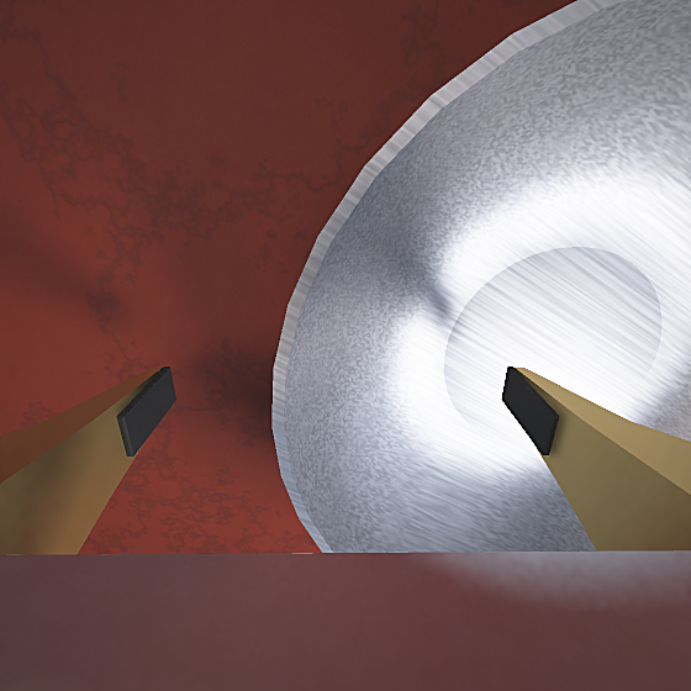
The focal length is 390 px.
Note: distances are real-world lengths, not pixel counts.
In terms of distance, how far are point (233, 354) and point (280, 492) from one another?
6.8 centimetres

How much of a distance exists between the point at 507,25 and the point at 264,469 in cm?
17.0

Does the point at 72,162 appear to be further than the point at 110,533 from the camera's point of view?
No

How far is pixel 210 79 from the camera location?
0.108 metres

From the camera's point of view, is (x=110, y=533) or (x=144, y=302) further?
(x=110, y=533)

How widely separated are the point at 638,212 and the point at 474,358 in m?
0.067

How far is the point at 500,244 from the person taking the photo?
4.88 inches

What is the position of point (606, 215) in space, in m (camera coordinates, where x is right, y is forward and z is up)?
(0.082, 0.121, 0.041)

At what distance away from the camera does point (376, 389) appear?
135 mm

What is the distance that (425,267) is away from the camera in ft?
0.396

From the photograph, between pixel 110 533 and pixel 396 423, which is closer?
pixel 396 423

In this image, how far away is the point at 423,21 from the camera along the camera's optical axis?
0.104m

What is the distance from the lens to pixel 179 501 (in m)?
0.169

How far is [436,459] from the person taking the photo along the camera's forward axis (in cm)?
15.3

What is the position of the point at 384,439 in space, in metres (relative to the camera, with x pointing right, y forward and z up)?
(0.014, 0.142, -0.035)

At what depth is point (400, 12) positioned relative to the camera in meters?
0.103

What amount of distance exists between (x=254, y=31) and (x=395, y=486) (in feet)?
0.493
